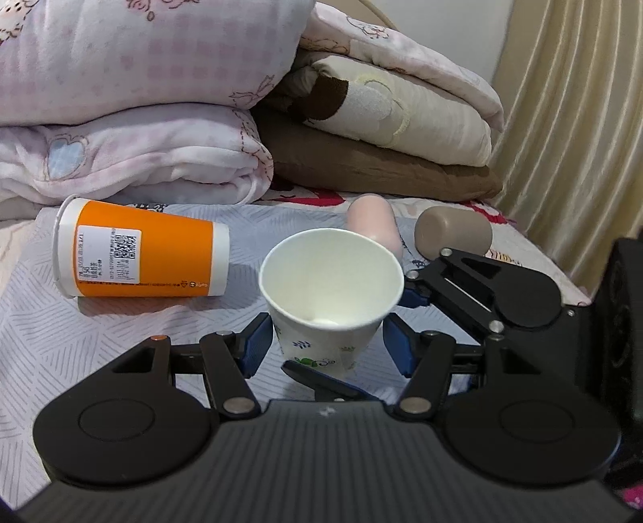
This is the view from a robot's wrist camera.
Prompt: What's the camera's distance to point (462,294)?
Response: ~14.7 cm

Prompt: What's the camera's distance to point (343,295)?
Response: ~15.6 cm

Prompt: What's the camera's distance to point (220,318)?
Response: ~22.0 cm

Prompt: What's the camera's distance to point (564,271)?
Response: ~75.7 cm

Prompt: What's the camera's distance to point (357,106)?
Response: ~45.1 cm

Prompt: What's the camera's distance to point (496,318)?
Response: ~13.0 cm

